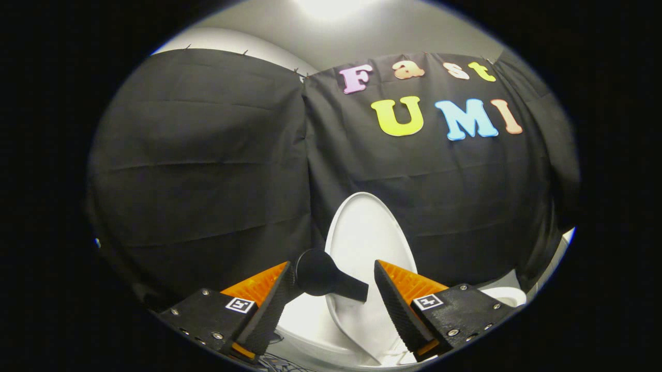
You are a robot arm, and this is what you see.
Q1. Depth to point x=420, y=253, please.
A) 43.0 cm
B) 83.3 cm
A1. B

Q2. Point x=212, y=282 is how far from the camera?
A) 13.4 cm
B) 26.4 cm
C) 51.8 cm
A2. C

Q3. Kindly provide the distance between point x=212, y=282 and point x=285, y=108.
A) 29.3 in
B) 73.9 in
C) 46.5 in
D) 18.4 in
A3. C

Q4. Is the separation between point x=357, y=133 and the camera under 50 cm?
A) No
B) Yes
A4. A

